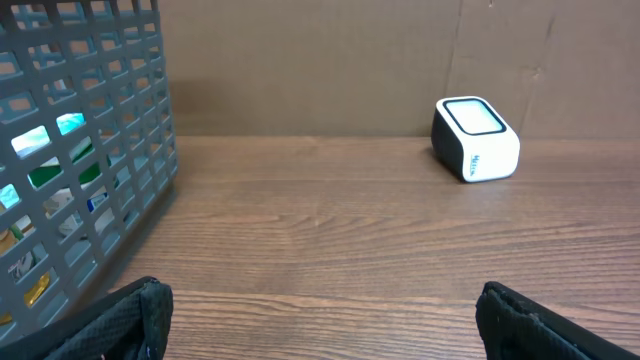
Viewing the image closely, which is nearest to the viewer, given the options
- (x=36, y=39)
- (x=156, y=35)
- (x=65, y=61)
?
(x=36, y=39)

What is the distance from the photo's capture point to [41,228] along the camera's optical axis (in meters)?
0.214

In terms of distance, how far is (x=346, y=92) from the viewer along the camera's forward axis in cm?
58.9

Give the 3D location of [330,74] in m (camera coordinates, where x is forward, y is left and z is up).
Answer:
(0.576, -0.017, 0.189)

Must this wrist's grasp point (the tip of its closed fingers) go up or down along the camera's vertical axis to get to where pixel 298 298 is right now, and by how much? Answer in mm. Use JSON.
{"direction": "down", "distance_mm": 74}

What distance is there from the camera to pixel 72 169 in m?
0.237

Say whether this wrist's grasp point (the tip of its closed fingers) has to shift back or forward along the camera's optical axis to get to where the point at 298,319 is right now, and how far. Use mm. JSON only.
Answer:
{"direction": "forward", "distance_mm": 184}

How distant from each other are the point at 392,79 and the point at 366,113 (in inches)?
2.98

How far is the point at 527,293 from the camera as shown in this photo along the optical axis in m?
0.296

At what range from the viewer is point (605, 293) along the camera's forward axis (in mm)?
293

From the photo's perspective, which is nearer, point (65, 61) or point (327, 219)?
point (65, 61)

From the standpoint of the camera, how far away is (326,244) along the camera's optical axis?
361 mm

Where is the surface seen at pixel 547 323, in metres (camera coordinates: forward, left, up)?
(0.068, -0.048, -0.030)

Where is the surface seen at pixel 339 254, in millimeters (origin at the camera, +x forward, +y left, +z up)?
(347, -20, -79)

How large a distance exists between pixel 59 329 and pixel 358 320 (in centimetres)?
24.7

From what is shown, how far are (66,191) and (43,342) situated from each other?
231 millimetres

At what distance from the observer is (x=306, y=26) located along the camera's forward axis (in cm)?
54.0

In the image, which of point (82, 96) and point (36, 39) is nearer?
point (36, 39)

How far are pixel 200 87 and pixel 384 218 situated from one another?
0.433 m

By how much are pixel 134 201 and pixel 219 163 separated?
0.706 ft

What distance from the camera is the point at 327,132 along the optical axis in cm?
63.2

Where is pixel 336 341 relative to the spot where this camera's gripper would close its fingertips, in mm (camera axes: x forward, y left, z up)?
(165, -14, -96)

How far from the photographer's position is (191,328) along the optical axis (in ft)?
0.895

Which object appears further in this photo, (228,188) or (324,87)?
(324,87)

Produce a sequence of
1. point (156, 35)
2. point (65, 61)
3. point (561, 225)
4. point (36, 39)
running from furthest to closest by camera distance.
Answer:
point (561, 225) → point (156, 35) → point (65, 61) → point (36, 39)

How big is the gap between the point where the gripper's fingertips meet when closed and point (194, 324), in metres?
0.229

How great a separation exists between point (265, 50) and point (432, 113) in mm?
319
